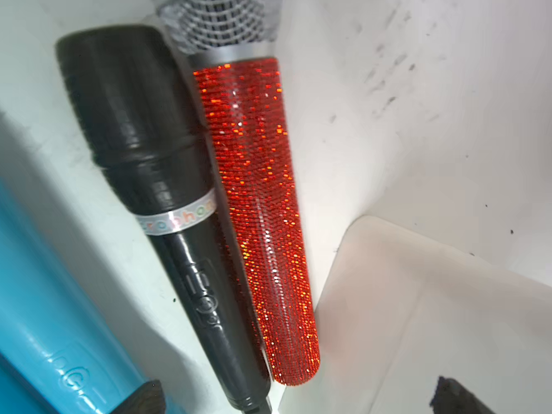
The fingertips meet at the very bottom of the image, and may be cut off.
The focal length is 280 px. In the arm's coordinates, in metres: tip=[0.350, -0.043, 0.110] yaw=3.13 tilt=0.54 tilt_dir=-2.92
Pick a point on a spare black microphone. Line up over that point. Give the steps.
Spare black microphone: at (166, 184)
Spot straight below the gripper: (236, 295)
Offset right in the picture ≈ -0.027 m
Offset up in the picture ≈ 0.060 m
Picture right, in the arm's axes = (cos(yaw), sin(yaw)) = (cos(3.13), sin(3.13)) = (-1.000, 0.012)
Picture up, in the arm's axes = (-sin(yaw), cos(yaw)) = (-0.012, -1.000)
Move = offset right · picture right + offset up · picture up = -0.027 · (-1.000, 0.012) + 0.060 · (-0.012, -1.000) = (0.026, -0.060) m
Target = tip + move = (0.350, -0.043) + (0.026, -0.060) = (0.376, -0.103) m
Length of the move = √(0.026² + (-0.060)²) = 0.065 m
Lined up to begin with (within 0.02 m)? 0.065 ≥ 0.02, so no
